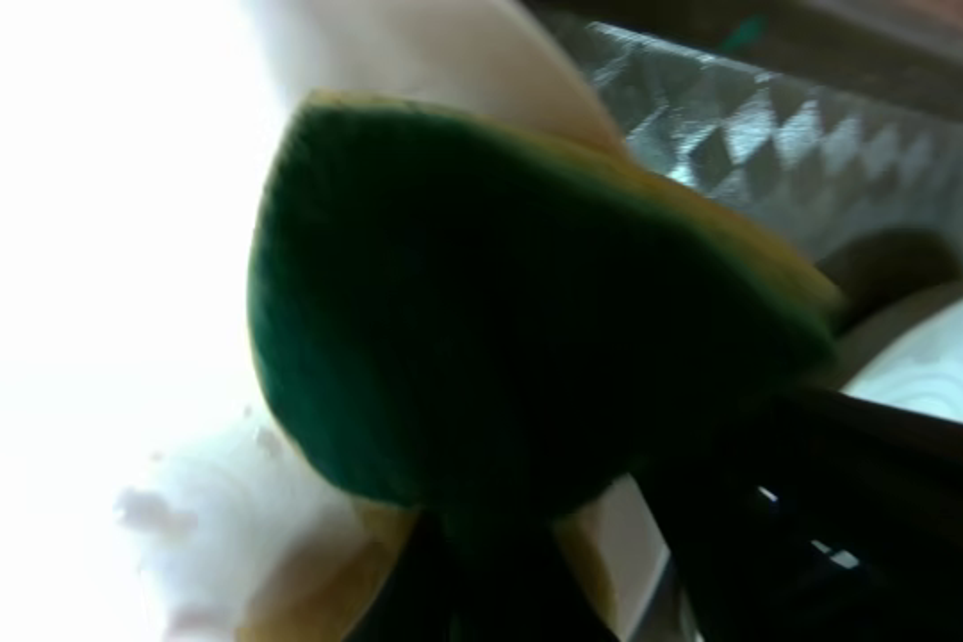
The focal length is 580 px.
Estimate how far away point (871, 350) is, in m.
0.153
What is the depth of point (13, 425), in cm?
7.9
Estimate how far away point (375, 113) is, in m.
0.081
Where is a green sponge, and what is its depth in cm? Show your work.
Pixel: (521, 321)
Endpoints: (253, 251), (736, 406)
Apparent size = √((736 − 253)² + (406 − 251)²) = 507 px
True size ≈ 7.7 cm
Depth = focal length × true size ÷ apparent size = 580 × 7.7 ÷ 507 = 8.8 cm
